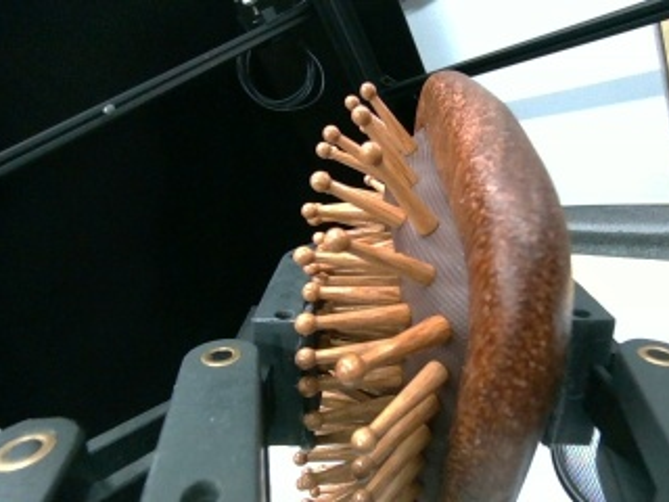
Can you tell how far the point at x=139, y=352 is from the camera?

about 122.1 cm

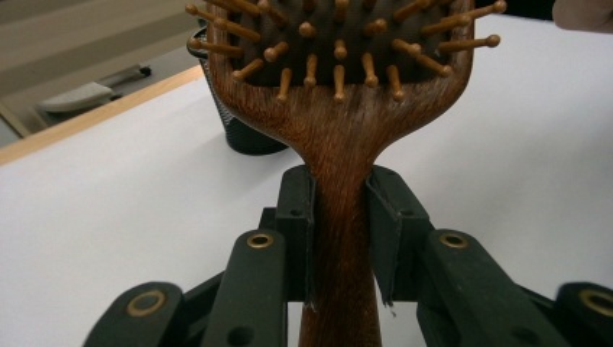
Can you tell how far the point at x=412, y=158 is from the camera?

about 26.1 cm

